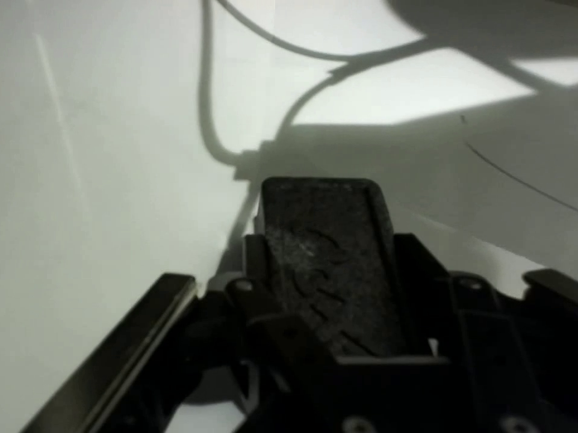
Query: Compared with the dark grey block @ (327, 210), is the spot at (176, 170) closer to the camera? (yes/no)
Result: No
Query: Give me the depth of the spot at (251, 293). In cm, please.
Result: 11.8 centimetres
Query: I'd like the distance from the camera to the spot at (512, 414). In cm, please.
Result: 7.5 centimetres
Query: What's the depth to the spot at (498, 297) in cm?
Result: 12.9 centimetres
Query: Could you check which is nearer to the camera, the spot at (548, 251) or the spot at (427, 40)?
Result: The spot at (548, 251)
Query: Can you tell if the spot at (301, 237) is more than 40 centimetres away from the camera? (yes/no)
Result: No
